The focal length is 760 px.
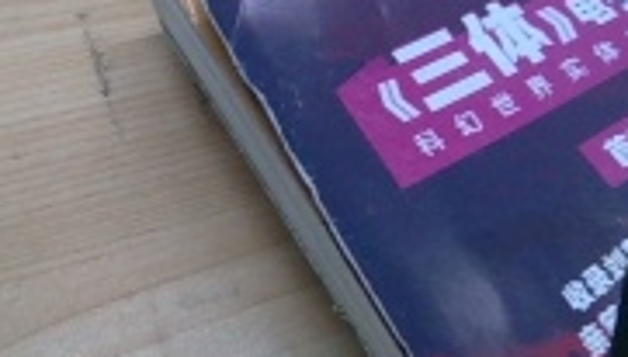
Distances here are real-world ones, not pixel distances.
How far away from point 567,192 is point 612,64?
0.119ft

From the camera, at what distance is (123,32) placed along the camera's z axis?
18.6 centimetres

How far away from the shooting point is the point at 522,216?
138mm

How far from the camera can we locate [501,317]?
12.5 cm

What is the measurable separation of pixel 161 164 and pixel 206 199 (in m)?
0.014

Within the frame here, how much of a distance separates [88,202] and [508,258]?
0.274 feet

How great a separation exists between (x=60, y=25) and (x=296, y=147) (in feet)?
0.282

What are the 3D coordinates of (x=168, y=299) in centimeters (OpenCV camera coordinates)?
(-2.9, 2.4, 14.6)

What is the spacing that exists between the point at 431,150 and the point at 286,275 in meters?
0.038

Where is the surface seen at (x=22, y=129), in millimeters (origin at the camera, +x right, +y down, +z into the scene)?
(-67, -11, 165)

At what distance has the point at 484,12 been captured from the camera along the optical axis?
167mm

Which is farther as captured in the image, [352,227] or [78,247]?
[78,247]

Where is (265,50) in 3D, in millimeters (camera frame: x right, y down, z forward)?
(-10, -24, 146)

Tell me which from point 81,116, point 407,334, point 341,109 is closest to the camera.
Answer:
point 407,334

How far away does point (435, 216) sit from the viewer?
0.133m

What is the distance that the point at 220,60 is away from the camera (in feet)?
0.486

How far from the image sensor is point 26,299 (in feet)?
0.463

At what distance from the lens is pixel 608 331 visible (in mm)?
129

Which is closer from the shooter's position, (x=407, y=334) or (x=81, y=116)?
(x=407, y=334)

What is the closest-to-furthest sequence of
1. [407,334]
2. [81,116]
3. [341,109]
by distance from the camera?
[407,334], [341,109], [81,116]

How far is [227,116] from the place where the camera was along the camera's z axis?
152mm

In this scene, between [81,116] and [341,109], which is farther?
[81,116]
